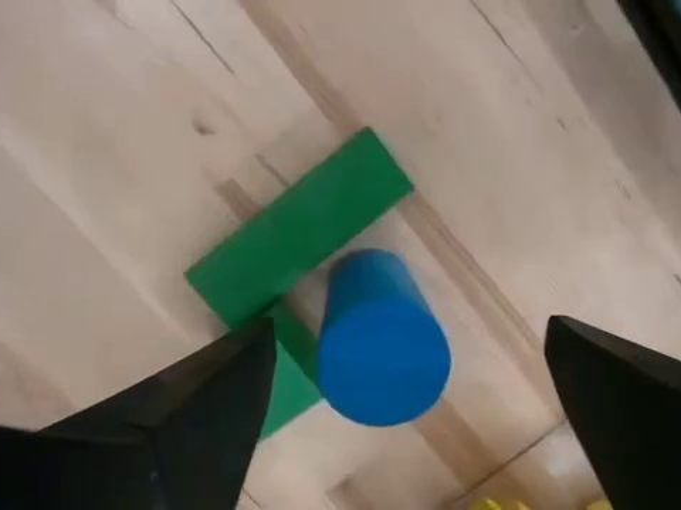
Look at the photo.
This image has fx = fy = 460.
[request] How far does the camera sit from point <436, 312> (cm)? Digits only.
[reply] 16.4
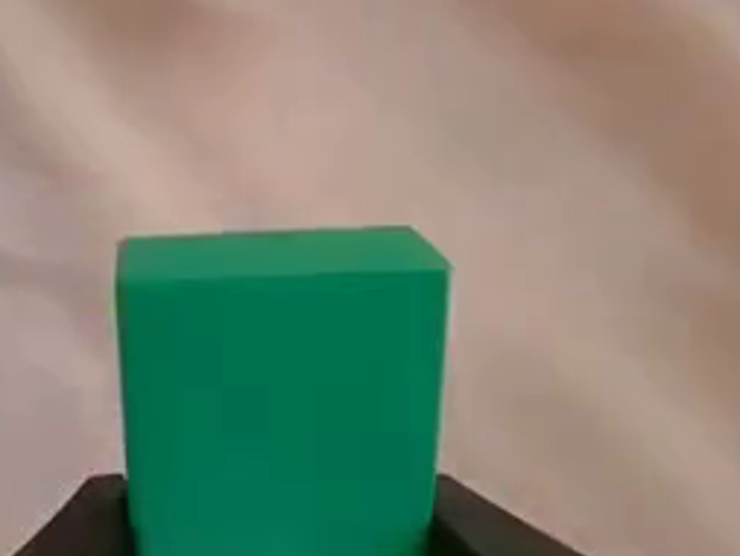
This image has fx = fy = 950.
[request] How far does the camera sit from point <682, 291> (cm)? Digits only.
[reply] 24.6
